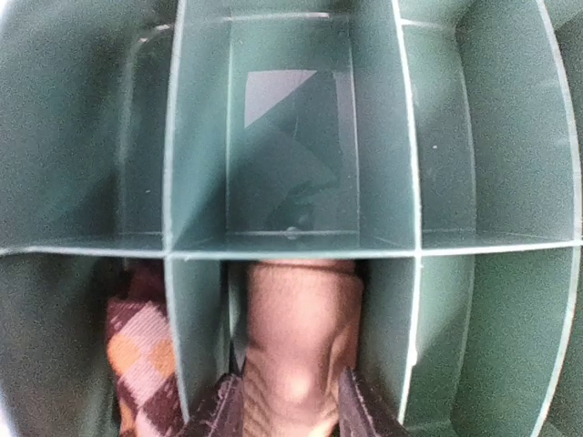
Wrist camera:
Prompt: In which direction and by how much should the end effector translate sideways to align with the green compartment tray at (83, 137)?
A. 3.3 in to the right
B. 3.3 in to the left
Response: B

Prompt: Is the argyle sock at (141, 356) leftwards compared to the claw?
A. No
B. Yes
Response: B

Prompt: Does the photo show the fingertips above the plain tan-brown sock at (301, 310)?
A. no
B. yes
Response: A

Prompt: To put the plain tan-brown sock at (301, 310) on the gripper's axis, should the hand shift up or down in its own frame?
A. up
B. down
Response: A

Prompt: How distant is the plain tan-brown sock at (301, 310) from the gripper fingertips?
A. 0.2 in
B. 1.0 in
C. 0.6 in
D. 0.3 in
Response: B

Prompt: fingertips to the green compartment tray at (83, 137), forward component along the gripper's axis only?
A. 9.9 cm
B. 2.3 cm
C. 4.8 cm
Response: C

